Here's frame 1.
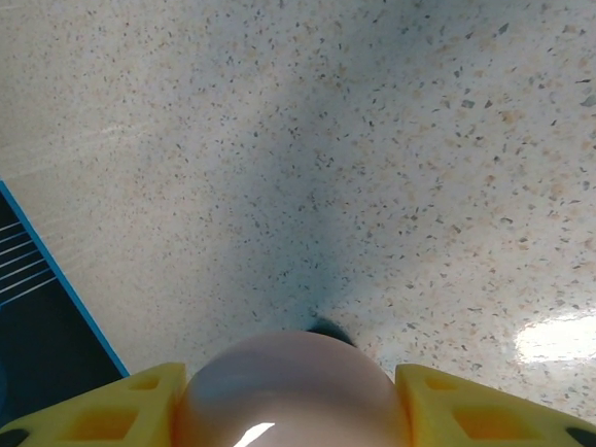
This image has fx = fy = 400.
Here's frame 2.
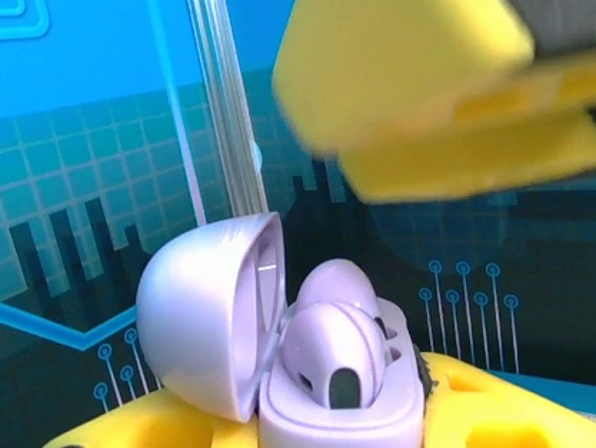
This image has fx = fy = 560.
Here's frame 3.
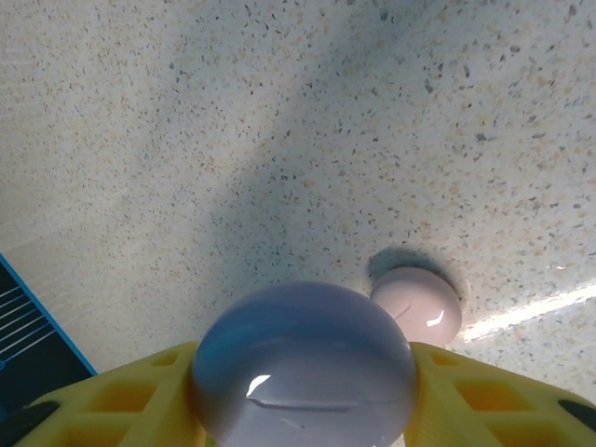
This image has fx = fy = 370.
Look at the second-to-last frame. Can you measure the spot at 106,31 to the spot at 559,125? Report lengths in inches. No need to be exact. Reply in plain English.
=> The spot at 106,31 and the spot at 559,125 sit about 25 in from each other.
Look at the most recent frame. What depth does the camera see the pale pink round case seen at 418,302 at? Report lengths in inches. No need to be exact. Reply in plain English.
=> The photo places the pale pink round case seen at 418,302 at a depth of 7 in.
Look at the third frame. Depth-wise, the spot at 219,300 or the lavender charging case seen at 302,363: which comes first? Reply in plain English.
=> Between the spot at 219,300 and the lavender charging case seen at 302,363, the lens is nearest to the lavender charging case seen at 302,363.
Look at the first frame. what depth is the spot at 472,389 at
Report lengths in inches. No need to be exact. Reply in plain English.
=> The spot at 472,389 is at a depth of 3 in.
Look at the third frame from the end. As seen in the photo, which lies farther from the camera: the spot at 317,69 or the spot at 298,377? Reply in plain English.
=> From the camera's viewpoint, the farther of the spot at 317,69 and the spot at 298,377 is the spot at 317,69.
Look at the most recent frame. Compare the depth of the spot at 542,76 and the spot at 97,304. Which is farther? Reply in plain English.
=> Given the spot at 542,76 and the spot at 97,304, the farther one from the lens is the spot at 97,304.
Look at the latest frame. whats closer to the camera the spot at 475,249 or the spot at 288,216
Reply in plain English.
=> Checking the spot at 475,249 against the spot at 288,216, the one with less depth is the spot at 475,249.
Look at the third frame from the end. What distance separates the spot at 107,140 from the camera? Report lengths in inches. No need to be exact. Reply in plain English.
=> The spot at 107,140 sits 14 in from the camera.
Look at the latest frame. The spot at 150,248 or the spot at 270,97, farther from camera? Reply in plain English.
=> Depth comparison of the spot at 150,248 and the spot at 270,97: the farther is the spot at 150,248.
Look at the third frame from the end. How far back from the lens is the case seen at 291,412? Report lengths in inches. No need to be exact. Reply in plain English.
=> The photo places the case seen at 291,412 at a depth of 3 in.
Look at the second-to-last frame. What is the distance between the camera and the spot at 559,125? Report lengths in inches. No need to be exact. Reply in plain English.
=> From the lens, the spot at 559,125 is about 5 in away.
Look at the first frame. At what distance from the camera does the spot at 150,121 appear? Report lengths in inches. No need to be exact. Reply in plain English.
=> Relative to the camera, the spot at 150,121 sits at a depth of 12 in.
